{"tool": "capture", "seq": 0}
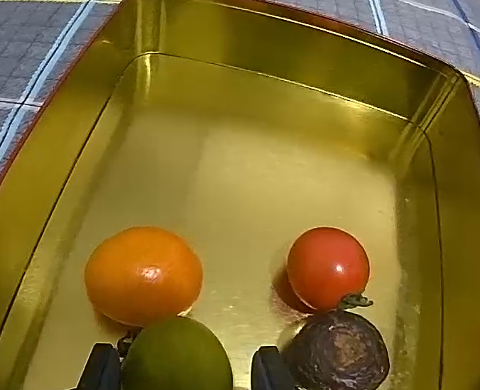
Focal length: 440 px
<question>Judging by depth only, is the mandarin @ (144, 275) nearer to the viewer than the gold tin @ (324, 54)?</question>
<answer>yep</answer>
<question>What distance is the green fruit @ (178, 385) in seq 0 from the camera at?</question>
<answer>11.1 cm</answer>
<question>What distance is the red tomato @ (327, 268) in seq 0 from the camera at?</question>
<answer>15.0 cm</answer>
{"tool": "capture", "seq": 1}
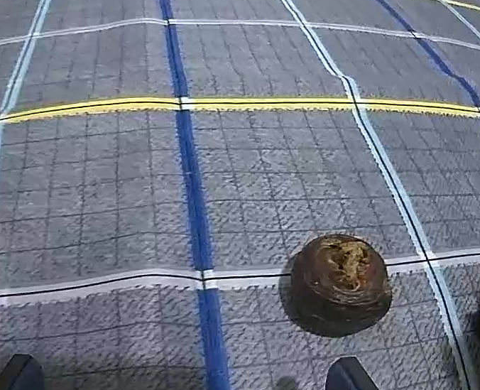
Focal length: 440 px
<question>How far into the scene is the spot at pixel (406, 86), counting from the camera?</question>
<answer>28.2 cm</answer>
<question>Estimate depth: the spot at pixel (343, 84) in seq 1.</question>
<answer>26.9 cm</answer>
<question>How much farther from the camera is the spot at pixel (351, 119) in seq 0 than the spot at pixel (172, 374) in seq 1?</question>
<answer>9.3 cm</answer>
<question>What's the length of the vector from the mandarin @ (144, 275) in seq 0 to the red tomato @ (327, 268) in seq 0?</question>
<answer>6.4 cm</answer>
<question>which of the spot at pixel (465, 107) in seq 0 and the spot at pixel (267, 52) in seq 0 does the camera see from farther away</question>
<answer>the spot at pixel (267, 52) in seq 0</answer>
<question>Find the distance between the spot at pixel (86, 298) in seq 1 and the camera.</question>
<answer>15.6 cm</answer>
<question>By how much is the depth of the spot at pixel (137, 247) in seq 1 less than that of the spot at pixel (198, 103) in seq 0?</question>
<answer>4.6 cm</answer>
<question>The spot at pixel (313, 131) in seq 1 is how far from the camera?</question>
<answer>23.6 cm</answer>
